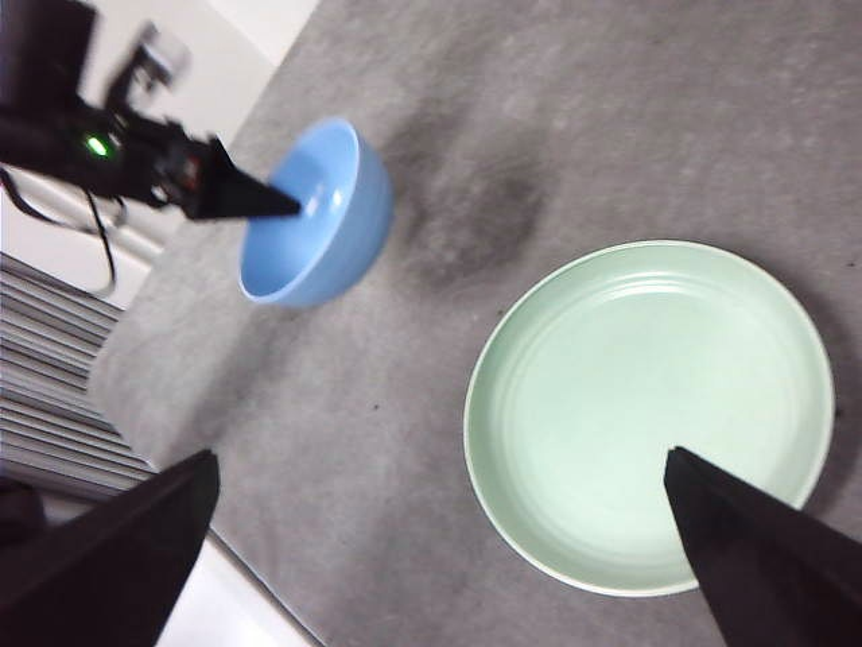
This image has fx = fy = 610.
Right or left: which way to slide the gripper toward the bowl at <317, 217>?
left
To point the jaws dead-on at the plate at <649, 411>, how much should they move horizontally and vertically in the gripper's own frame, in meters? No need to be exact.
0.12 m to the right and 0.10 m down
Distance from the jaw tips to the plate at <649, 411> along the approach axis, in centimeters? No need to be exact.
20 cm
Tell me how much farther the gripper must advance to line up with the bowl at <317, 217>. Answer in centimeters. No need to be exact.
35 cm
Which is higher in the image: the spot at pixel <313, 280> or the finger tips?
the spot at pixel <313, 280>
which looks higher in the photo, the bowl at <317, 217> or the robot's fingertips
the bowl at <317, 217>
